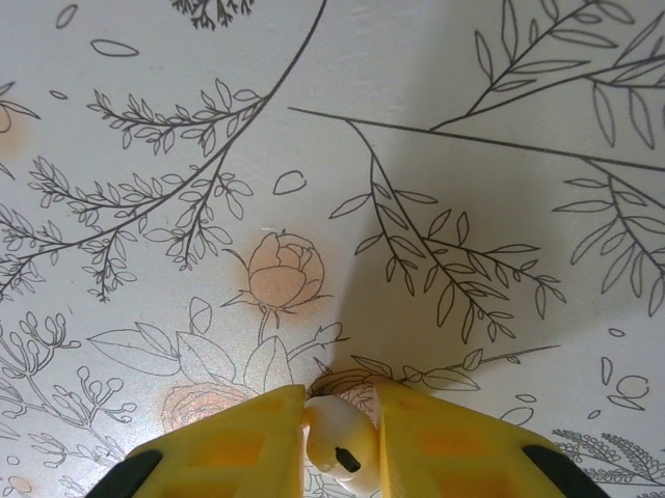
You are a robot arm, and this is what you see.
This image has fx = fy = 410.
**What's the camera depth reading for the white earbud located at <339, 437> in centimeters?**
About 8.3 cm.

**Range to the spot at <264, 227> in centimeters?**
About 8.1 cm.

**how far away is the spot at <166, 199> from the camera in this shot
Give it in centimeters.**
About 8.3 cm.

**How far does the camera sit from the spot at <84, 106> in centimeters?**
About 7.7 cm.

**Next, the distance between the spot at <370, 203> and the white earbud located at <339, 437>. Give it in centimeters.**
About 4.8 cm.

